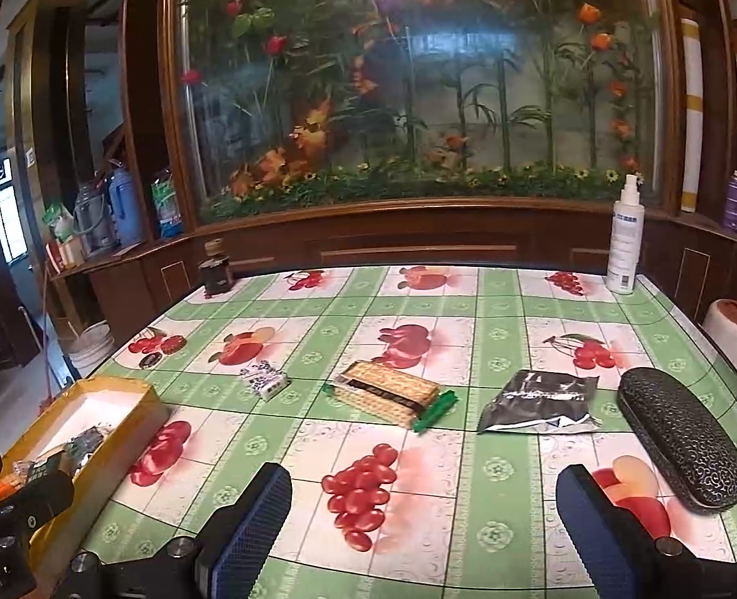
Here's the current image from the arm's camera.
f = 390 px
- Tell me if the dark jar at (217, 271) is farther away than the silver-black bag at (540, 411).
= Yes
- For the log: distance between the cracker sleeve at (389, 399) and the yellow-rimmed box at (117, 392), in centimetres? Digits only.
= 31.8
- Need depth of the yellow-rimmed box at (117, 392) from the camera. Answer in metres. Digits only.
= 0.368
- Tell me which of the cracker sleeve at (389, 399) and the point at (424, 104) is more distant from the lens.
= point at (424, 104)
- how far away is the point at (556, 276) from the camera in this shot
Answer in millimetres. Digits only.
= 535
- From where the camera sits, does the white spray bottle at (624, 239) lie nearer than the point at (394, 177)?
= Yes
